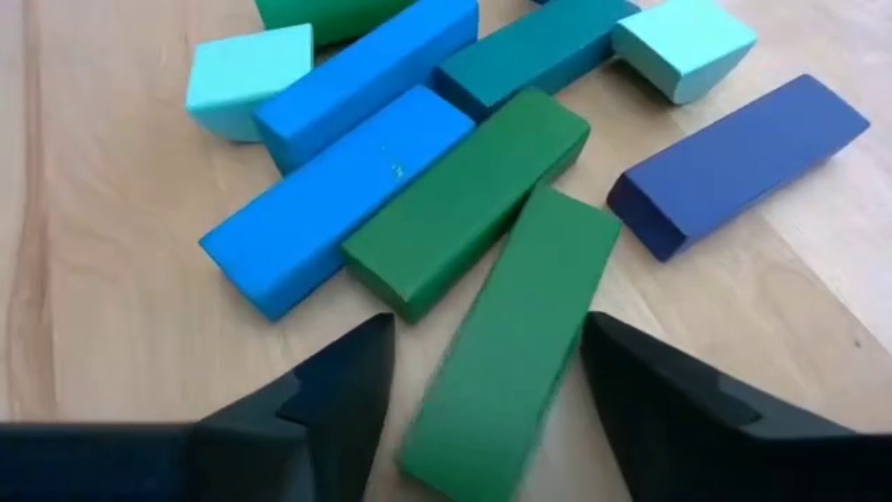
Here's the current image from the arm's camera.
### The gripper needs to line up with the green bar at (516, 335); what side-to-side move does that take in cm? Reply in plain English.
About 0.3 cm right.

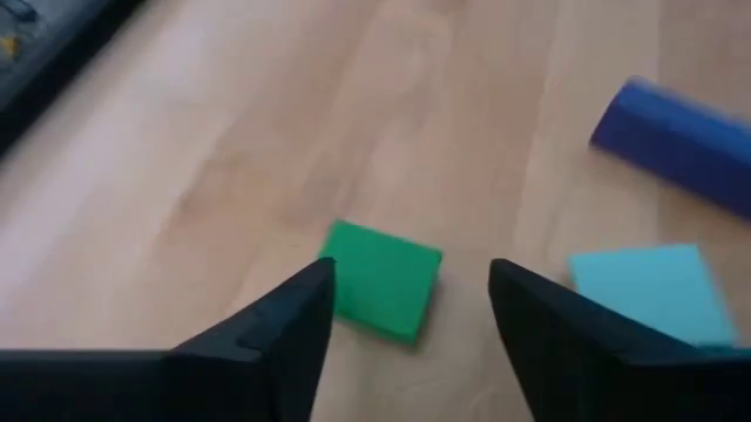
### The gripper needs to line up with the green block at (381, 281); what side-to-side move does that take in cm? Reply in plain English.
About 0.9 cm left.

